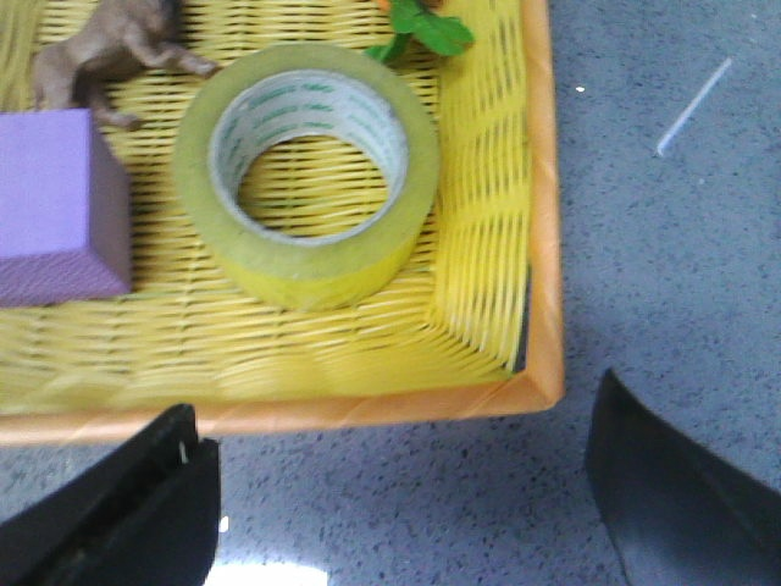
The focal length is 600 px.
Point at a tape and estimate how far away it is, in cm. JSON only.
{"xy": [283, 92], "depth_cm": 27.5}
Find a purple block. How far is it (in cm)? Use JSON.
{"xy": [64, 183], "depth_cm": 23.4}
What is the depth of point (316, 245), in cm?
24.3
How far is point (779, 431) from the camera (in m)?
0.289
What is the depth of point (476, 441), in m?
0.279
